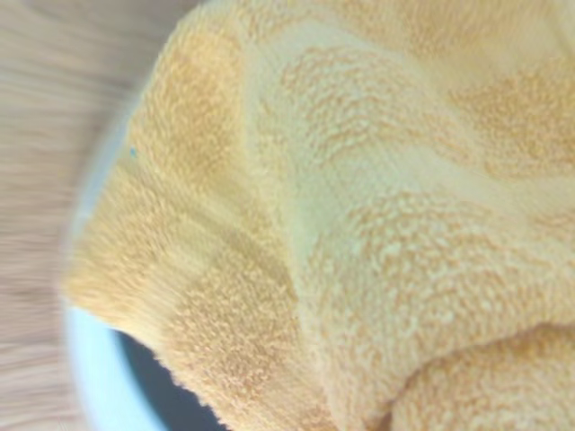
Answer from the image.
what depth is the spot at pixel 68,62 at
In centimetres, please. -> 24.0 centimetres.
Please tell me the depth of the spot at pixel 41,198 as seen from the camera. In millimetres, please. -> 242 millimetres.
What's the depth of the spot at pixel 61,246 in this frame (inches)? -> 9.5 inches.
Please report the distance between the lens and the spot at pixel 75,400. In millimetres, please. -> 243 millimetres.
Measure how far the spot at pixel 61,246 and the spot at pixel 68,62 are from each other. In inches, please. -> 3.2 inches.
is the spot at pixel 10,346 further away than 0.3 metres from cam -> Nope.
